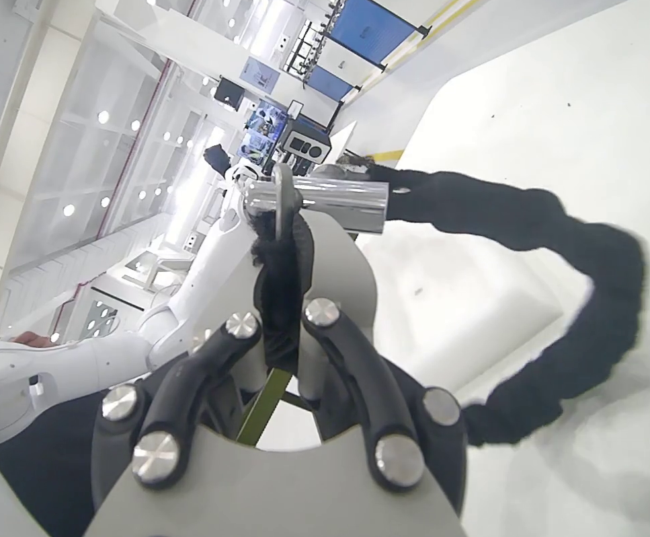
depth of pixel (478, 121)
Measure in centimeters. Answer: 46.6 cm.
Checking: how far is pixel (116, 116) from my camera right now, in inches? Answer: 176.6 in.
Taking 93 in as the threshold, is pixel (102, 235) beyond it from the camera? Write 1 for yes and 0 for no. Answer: 1
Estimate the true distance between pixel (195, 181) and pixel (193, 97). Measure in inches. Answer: 61.9 in.
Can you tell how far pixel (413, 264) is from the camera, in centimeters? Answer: 44.0 cm.
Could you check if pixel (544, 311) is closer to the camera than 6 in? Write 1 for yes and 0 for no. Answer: 0
